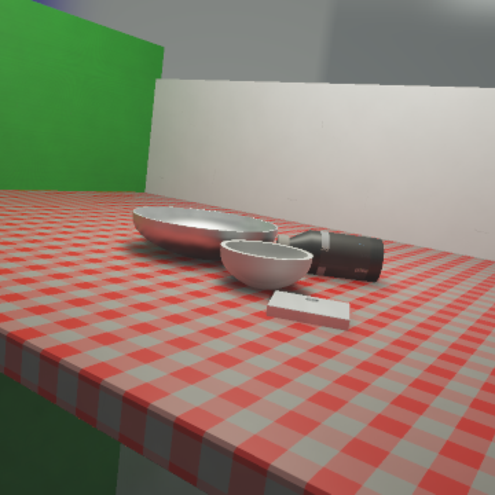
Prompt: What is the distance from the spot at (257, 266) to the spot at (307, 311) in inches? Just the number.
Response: 3

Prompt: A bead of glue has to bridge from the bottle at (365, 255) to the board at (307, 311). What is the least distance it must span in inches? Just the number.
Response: 5

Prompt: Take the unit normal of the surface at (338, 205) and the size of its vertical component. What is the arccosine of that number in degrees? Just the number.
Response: 90

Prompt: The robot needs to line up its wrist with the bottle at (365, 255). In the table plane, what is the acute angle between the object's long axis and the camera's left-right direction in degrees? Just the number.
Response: 0

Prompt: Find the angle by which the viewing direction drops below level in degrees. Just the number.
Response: 10

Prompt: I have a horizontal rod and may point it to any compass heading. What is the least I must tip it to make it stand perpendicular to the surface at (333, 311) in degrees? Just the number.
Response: 88

